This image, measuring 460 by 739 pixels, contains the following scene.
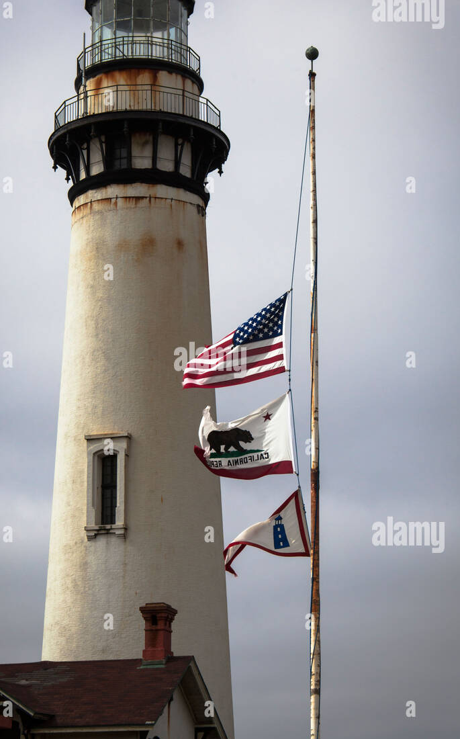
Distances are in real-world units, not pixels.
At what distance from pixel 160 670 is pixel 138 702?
6.76 feet

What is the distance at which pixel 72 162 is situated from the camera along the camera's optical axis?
40.1 meters

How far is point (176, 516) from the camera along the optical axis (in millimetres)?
36367

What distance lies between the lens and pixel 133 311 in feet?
124

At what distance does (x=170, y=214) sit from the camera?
38.6 metres

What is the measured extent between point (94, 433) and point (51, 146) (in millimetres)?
8756

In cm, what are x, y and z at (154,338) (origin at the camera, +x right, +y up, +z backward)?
(-199, 81, -3749)

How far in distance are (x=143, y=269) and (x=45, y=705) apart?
12.4 m

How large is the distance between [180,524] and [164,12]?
1502 centimetres

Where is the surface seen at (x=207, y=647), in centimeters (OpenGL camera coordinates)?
(-56, -710, -3595)

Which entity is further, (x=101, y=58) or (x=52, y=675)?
(x=101, y=58)

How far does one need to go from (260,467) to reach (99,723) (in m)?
7.72

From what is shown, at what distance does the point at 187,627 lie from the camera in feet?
117

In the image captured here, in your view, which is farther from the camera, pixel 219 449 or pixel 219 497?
pixel 219 497

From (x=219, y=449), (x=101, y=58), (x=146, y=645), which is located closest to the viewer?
(x=219, y=449)

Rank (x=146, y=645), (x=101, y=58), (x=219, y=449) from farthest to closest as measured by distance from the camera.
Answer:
(x=101, y=58)
(x=146, y=645)
(x=219, y=449)

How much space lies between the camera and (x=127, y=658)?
115ft

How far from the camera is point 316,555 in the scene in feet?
82.4

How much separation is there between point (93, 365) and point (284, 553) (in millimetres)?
13427

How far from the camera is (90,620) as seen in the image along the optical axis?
35.7 metres

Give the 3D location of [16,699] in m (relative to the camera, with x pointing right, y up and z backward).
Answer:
(-4.50, -6.96, -29.66)

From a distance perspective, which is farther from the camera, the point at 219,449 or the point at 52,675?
the point at 52,675

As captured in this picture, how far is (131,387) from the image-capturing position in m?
37.1
